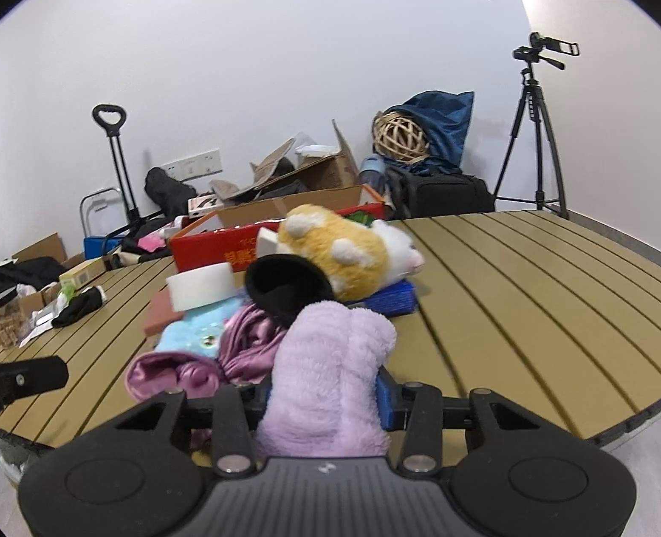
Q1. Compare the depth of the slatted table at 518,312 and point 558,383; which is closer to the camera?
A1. Point 558,383

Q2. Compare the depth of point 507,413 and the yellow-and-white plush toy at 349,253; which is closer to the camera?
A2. Point 507,413

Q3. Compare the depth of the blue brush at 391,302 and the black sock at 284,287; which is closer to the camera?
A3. The black sock

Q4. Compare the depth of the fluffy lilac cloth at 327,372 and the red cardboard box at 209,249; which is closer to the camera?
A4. The fluffy lilac cloth

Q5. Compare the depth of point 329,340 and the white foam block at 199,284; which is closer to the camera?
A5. Point 329,340

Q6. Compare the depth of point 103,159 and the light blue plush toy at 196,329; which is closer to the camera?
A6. The light blue plush toy at 196,329

